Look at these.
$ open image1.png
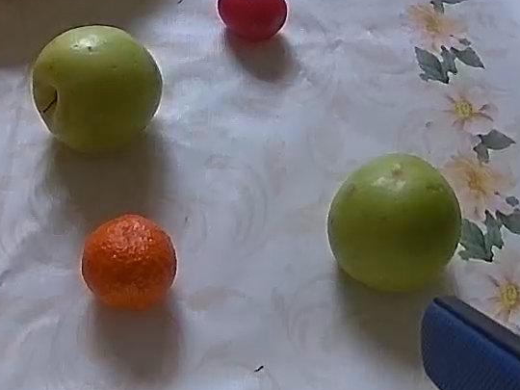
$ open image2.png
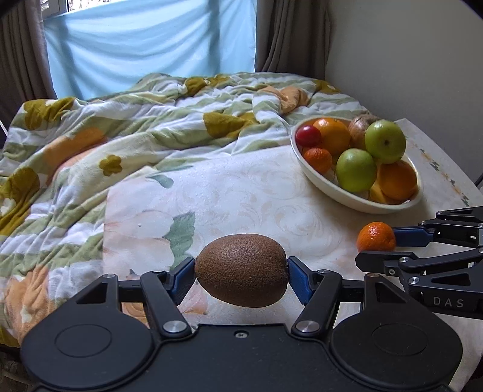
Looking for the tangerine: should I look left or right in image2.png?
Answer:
right
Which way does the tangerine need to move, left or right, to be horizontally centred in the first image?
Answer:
right
